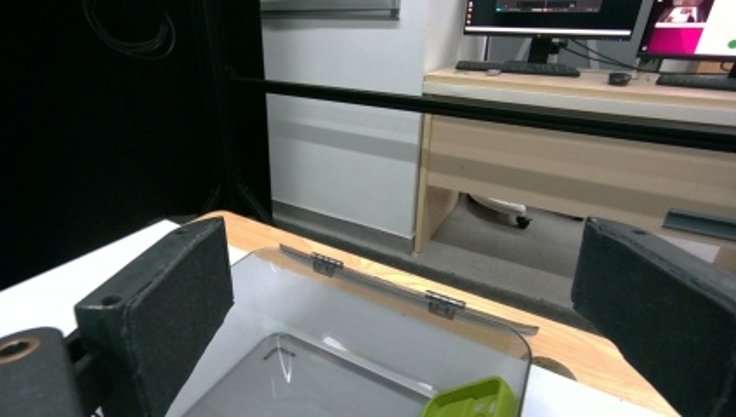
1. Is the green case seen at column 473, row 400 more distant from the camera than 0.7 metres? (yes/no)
No
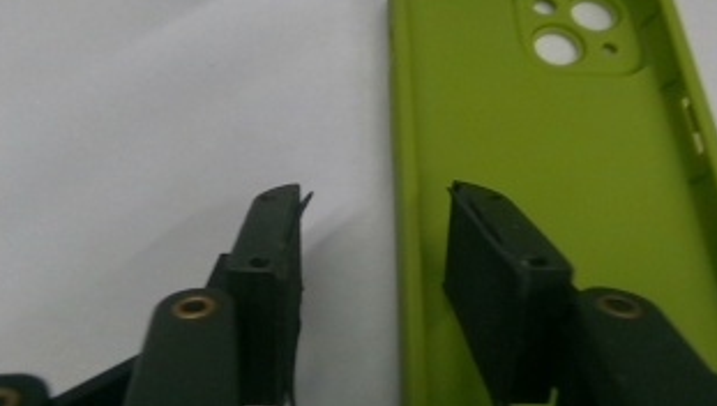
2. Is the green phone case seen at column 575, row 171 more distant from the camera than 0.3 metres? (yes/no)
No
